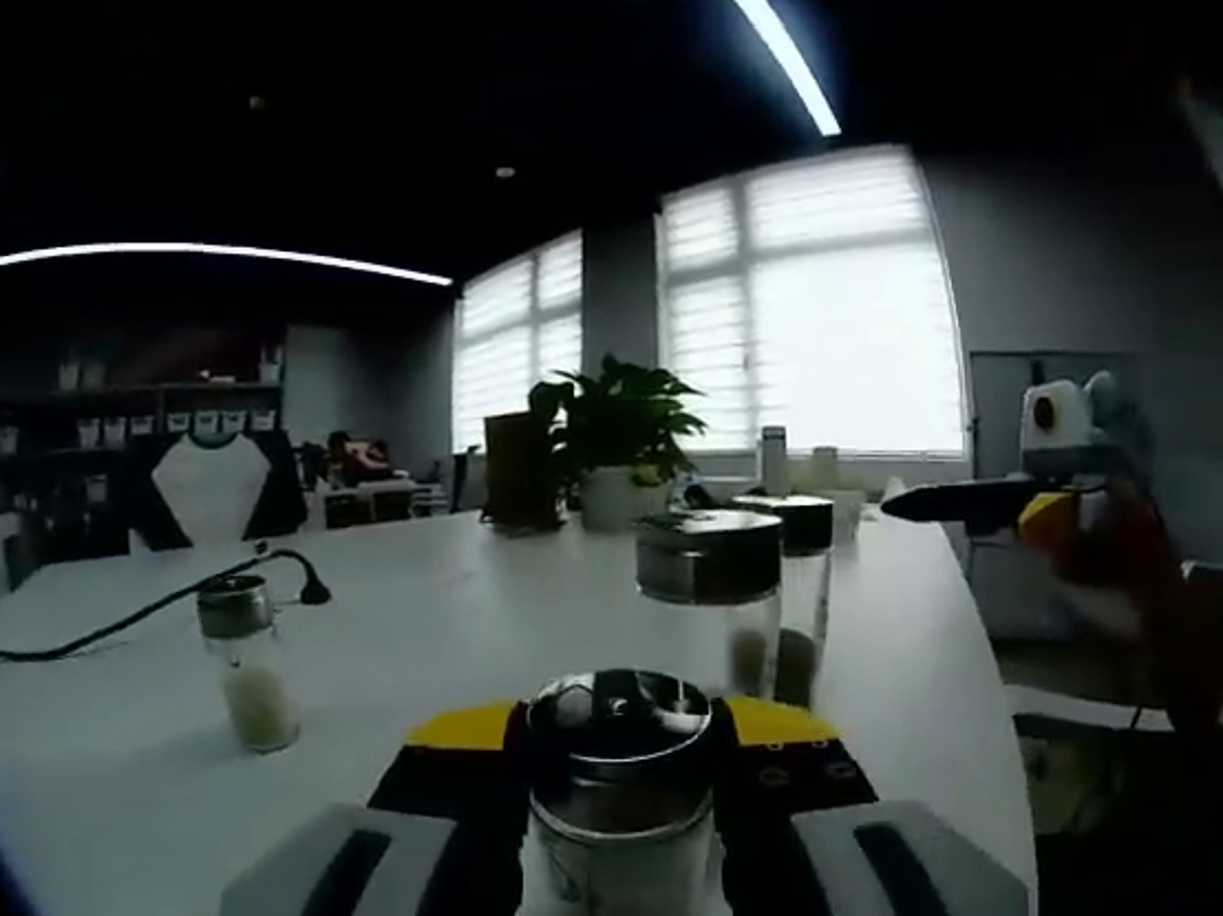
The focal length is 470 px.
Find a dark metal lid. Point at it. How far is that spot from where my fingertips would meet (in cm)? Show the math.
Where the fingertips would meet: at (615, 680), depth ≈ 12.4 cm
Dark metal lid: at (700, 557), depth ≈ 15.3 cm
Ahead = object depth - fingertip depth = 15.3 - 12.4 = 2.9 cm
Right of the fingertips ≈ 2.8 cm
Down from the fingertips ≈ -3.2 cm
Distance = sqrt(ahead^2 + right^2 + down^2) = sqrt(2.9^2 + 2.8^2 + (-3.2)^2) = 5.1 cm
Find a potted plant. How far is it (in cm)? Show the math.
Pixel: (617, 424)
Opposite edges: (555, 465), (686, 413)
Size in the image = sqrt((686 - 555)^2 + (465 - 413)^2) = 141 px
Actual size ≈ 29.4 cm
Distance = focal length * actual size / size in the image = 470 * 29.4 / 141 = 98.0 cm
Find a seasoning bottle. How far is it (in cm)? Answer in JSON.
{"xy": [235, 608], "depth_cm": 16.4}
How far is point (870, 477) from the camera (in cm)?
210.4
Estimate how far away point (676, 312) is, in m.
2.74
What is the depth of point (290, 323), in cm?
378.7
